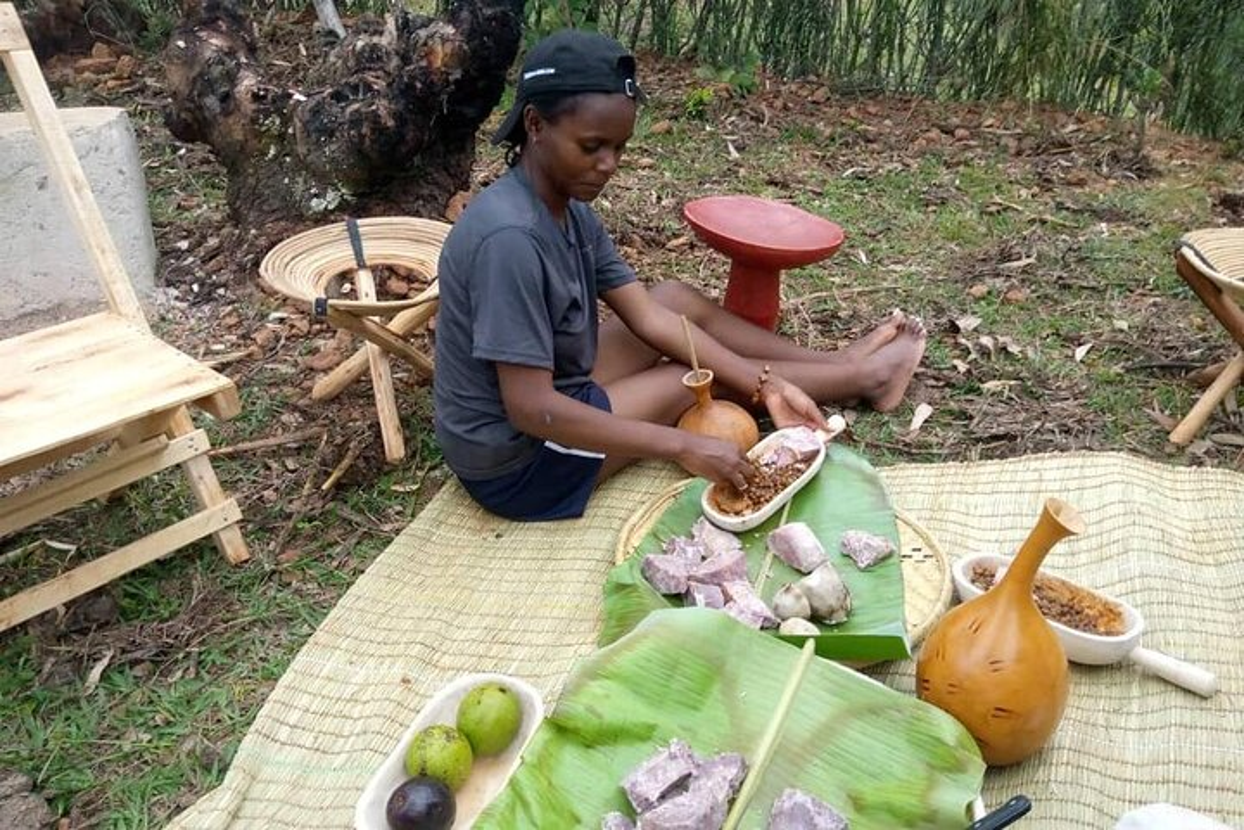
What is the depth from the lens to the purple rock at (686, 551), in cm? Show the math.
Edges: (667, 540), (705, 559)
Real size across the line of sight ≈ 11.4 cm
Size in pixels = √((705 - 667)² + (559 - 540)²) = 42 px
Focal length ≈ 930 px
Depth = focal length × real size / size in pixels = 930 × 11.4 / 42 = 252.4 cm
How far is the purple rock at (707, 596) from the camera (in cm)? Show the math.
Edges: (685, 594), (725, 599)
Real size across the line of sight ≈ 9.9 cm
Size in pixels = √((725 - 685)² + (599 - 594)²) = 40 px
Depth = focal length × real size / size in pixels = 930 × 9.9 / 40 = 230.2 cm
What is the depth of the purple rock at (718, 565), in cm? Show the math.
Edges: (689, 578), (746, 567)
Real size across the line of sight ≈ 15.0 cm
Size in pixels = √((746 - 689)² + (578 - 567)²) = 58 px
Depth = focal length × real size / size in pixels = 930 × 15.0 / 58 = 240.5 cm
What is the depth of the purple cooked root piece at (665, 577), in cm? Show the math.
Edges: (641, 571), (690, 571)
Real size across the line of sight ≈ 12.4 cm
Size in pixels = 690 - 641 = 49 px
Depth = focal length × real size / size in pixels = 930 × 12.4 / 49 = 235.3 cm
